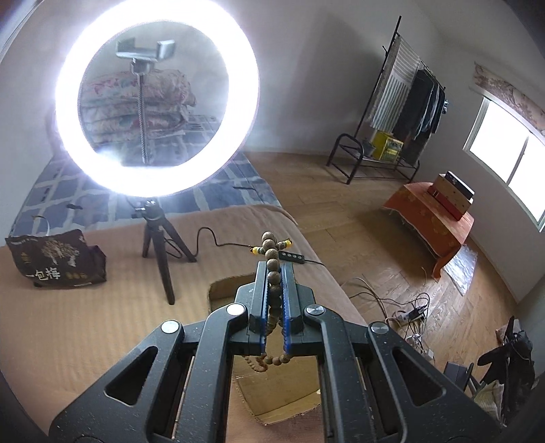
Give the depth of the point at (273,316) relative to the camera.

106 millimetres

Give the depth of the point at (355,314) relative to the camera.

439 millimetres

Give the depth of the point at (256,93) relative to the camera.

201 millimetres

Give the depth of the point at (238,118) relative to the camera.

216 millimetres

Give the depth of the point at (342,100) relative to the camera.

1766 millimetres

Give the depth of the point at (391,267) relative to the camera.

1080 millimetres

